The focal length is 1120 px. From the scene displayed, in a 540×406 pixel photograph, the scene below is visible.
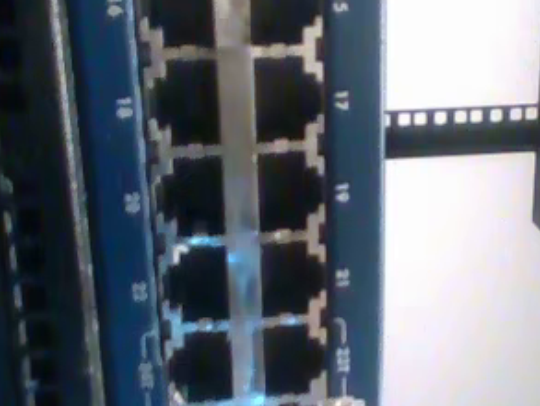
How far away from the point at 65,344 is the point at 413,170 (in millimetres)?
2952

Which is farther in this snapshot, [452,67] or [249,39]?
[452,67]

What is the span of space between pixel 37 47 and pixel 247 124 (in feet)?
0.105

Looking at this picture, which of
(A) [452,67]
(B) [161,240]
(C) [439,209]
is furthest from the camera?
(C) [439,209]

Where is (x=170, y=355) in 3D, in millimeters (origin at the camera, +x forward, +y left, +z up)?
(179, 16, -24)

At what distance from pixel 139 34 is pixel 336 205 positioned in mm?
39

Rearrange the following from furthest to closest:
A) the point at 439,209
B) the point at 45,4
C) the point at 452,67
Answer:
1. the point at 439,209
2. the point at 452,67
3. the point at 45,4

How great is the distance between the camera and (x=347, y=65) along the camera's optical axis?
16.7 cm

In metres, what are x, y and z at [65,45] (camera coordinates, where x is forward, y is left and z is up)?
(0.157, 0.027, 0.021)

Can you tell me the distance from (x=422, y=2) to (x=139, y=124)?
228.0 cm

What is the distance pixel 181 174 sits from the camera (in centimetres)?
17.0

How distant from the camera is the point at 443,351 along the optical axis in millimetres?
3236

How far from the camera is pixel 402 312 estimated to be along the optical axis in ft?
10.486

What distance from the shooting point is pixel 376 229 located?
0.577 feet

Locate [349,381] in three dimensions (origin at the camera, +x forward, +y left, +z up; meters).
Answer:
(0.184, -0.013, -0.029)

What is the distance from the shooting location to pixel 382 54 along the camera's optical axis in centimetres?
16.8

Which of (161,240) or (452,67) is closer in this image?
(161,240)

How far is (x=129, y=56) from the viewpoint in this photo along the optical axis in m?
0.163

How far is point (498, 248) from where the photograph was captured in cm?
317.4

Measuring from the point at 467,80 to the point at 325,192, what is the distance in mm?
2294

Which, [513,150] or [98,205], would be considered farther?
[513,150]

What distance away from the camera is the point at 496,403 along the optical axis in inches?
130.25

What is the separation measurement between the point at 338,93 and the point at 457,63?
229.0 centimetres
